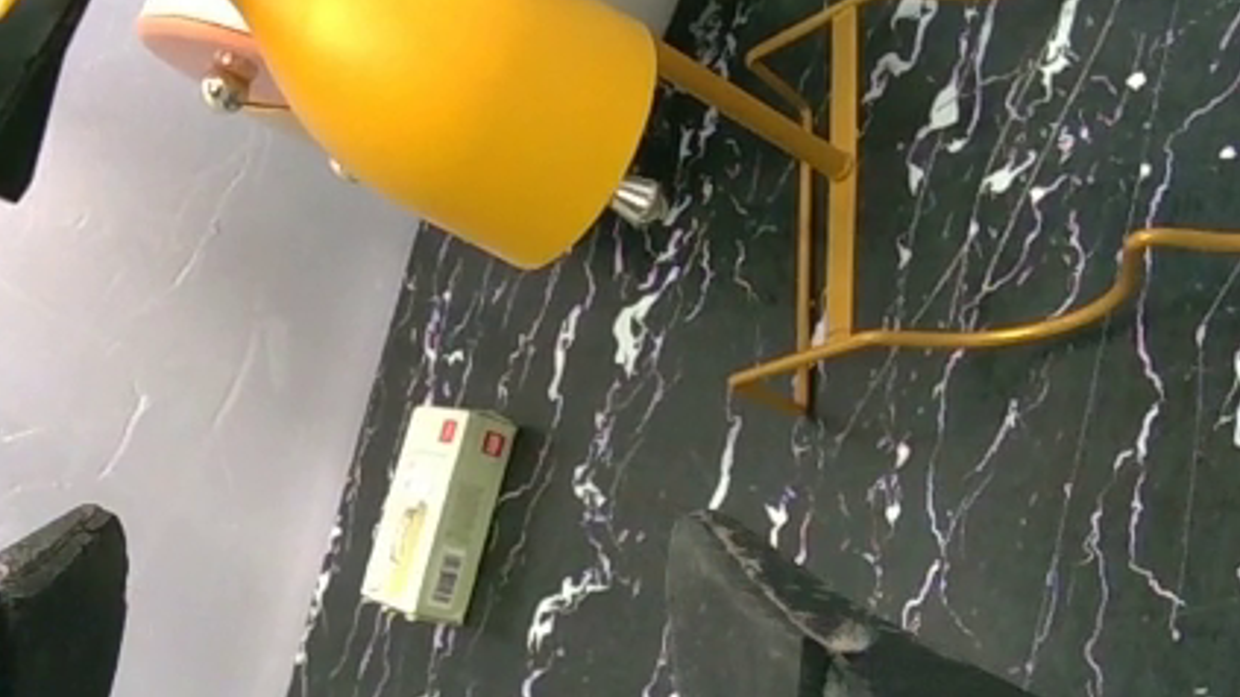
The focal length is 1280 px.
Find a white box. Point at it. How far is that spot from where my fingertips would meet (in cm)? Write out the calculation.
Where the fingertips would meet: pixel (389, 538), depth ≈ 14.9 cm
White box: pixel (458, 440), depth ≈ 67.5 cm
Forward = object depth − fingertip depth = 67.5 − 14.9 = 52.6 cm
Right of the fingertips ≈ 0.9 cm
Down from the fingertips ≈ 1.0 cm
Total distance = √(forward² + right² + down²) = √(52.6² + 0.9² + 1.0²) = 52.6 cm
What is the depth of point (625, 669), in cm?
56.6
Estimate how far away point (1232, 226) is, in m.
0.395
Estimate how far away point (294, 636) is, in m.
0.844
